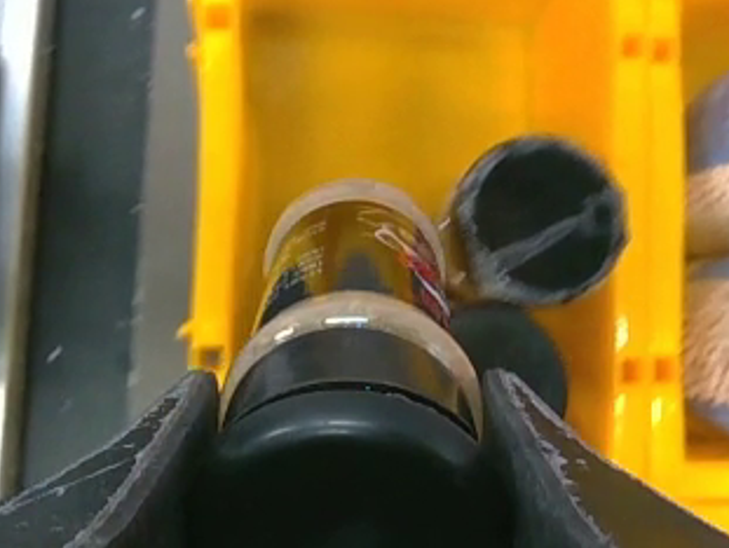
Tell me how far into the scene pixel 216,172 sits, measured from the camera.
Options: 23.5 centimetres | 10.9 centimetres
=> 23.5 centimetres
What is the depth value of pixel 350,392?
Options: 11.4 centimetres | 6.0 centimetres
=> 11.4 centimetres
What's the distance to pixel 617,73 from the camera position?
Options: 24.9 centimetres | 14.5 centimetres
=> 24.9 centimetres
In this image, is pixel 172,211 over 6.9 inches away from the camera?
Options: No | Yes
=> Yes
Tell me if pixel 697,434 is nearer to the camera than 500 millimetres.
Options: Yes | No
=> Yes
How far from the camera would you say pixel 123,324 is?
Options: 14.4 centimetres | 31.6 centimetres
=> 31.6 centimetres
